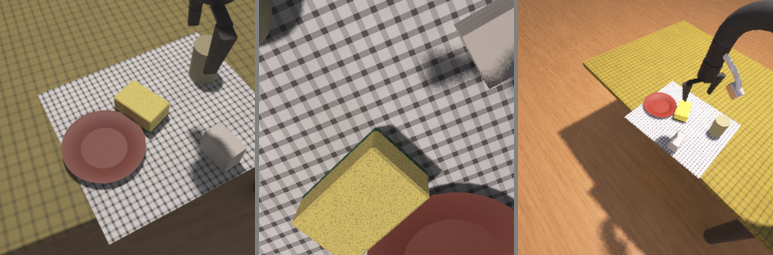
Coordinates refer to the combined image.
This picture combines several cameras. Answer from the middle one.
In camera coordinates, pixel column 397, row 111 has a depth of 34 centimeters.
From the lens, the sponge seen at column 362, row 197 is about 32 centimeters away.
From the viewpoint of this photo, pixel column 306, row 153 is 35 centimeters away.
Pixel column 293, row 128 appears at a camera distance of 34 centimeters.
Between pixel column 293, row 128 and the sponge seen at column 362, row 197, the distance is 8 centimeters.
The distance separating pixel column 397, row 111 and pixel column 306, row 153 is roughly 8 centimeters.
